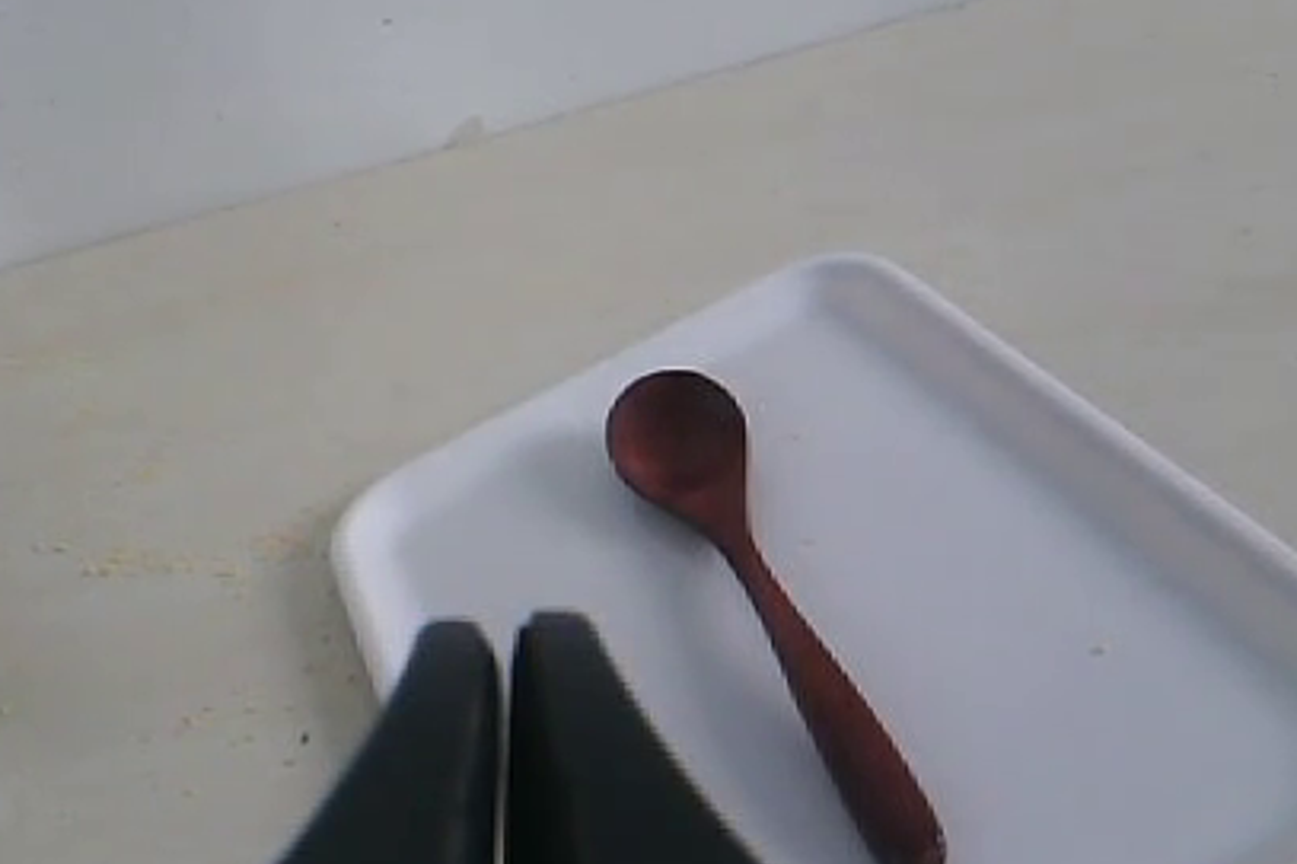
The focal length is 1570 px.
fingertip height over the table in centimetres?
About 19.9 cm
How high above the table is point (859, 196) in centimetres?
About 0.0 cm
